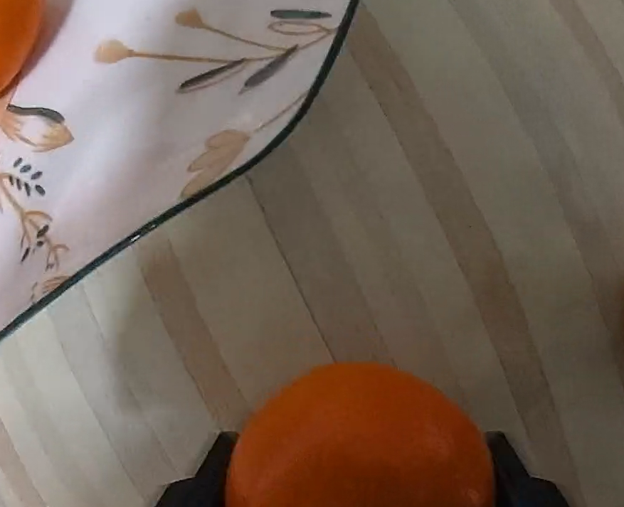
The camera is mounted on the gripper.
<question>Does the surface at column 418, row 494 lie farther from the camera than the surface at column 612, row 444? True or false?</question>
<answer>false</answer>
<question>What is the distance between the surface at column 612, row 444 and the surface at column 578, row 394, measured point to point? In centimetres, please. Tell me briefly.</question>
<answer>Just about 2.8 centimetres.</answer>
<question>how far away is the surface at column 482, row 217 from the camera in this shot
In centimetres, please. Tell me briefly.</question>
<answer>12.7 centimetres.</answer>
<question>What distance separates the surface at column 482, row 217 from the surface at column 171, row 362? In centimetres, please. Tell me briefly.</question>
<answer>My estimate is 10.5 centimetres.</answer>
